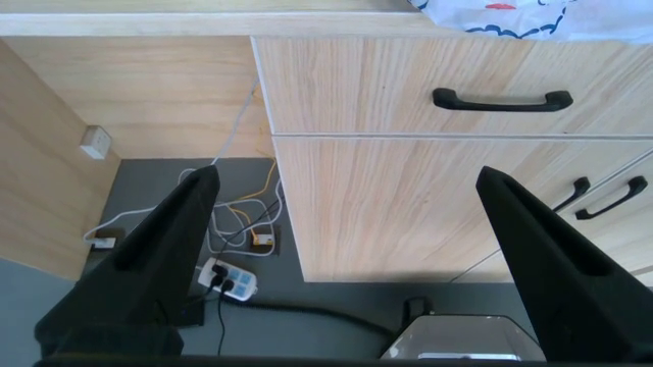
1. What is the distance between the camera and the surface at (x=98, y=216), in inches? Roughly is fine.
42 in
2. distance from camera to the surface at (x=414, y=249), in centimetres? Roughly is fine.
73 cm
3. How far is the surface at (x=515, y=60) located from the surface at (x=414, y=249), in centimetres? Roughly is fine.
50 cm
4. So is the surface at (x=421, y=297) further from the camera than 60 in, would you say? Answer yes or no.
no
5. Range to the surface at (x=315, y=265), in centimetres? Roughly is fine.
83 cm
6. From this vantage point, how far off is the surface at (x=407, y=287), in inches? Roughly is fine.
41 in
